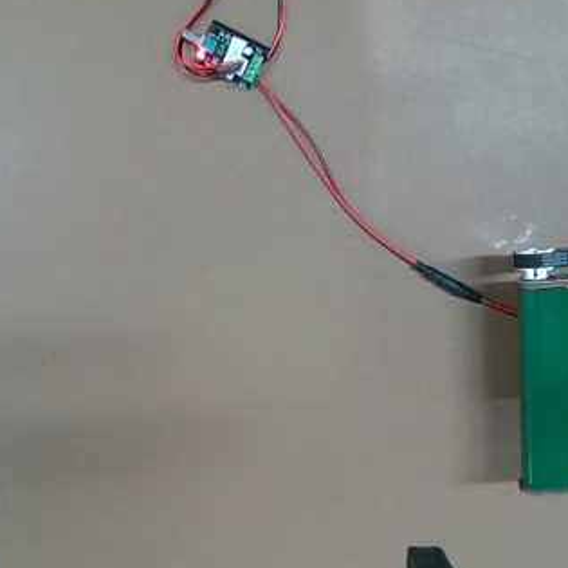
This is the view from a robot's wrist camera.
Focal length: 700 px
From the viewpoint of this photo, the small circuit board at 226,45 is 528 millimetres away.
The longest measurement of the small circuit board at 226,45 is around 50 millimetres.
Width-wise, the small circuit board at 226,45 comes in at 33 millimetres.
